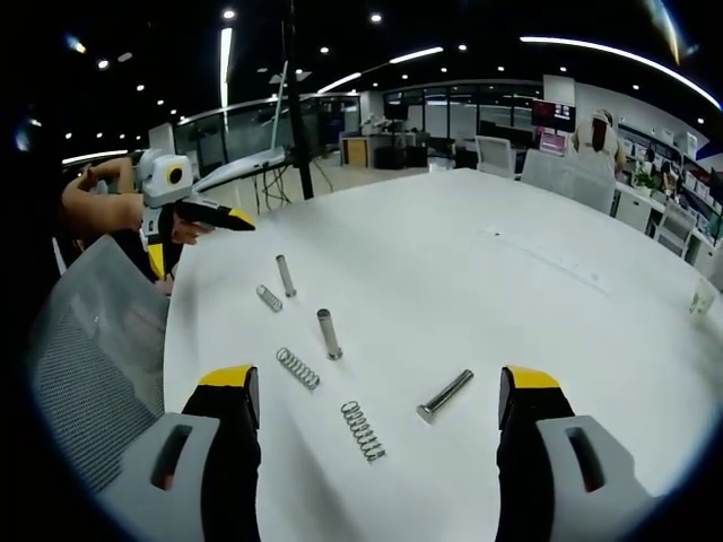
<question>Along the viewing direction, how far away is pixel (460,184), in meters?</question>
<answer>Approximately 0.781 m.</answer>
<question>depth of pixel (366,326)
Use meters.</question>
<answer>Approximately 0.255 m.</answer>
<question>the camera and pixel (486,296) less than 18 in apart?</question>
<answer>Yes.</answer>
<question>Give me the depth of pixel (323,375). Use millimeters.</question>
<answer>Approximately 203 mm.</answer>
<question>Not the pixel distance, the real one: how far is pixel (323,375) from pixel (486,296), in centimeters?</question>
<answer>Approximately 21.6 cm.</answer>
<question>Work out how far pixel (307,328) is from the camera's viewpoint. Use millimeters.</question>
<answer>Approximately 257 mm.</answer>
